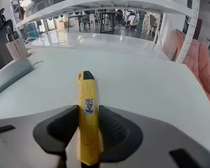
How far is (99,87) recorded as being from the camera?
158 mm

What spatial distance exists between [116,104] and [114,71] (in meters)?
0.090

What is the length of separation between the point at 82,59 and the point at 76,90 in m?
0.118

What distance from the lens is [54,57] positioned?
224 millimetres

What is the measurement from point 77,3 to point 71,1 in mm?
58

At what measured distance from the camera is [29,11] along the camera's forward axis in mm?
411

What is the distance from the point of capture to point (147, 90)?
166 millimetres

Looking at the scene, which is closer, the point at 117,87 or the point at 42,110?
the point at 42,110

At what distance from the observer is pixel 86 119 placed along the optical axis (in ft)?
0.344

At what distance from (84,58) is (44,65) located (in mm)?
140

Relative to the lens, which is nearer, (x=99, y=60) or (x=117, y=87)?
(x=117, y=87)

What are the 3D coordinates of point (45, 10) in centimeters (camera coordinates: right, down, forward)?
(-50.4, -64.2, 33.3)

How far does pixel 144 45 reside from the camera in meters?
0.826

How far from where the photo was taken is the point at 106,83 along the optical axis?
0.551 feet

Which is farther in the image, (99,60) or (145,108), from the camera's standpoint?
(99,60)

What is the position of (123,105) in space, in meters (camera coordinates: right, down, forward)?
(0.033, 0.039, 0.139)

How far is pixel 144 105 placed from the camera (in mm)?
142

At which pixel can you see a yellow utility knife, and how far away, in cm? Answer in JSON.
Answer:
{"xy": [88, 114], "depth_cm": 10.7}
